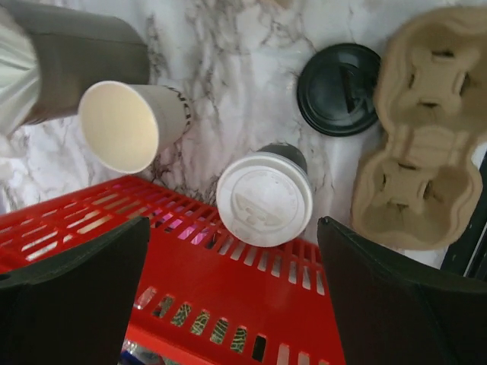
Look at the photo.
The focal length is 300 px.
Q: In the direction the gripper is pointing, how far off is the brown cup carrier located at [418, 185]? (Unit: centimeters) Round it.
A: About 12 cm.
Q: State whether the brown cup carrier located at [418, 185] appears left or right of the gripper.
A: Right.
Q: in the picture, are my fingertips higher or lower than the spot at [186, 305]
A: Higher.
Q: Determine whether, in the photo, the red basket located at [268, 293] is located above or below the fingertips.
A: Below.
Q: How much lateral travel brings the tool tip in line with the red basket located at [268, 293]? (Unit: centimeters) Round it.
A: 3 cm right.
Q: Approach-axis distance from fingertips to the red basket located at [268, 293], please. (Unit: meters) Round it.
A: About 0.02 m.
